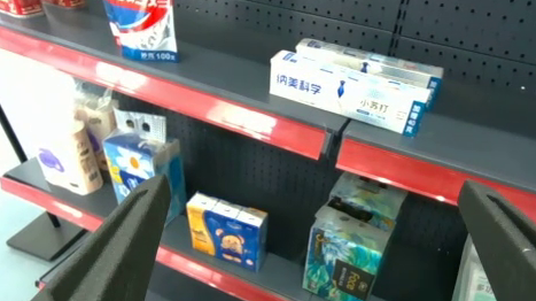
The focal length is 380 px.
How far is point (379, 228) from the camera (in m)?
0.672
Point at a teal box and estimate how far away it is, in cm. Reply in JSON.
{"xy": [347, 248], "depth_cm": 65.8}
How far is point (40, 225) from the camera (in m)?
1.431
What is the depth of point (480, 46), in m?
0.626
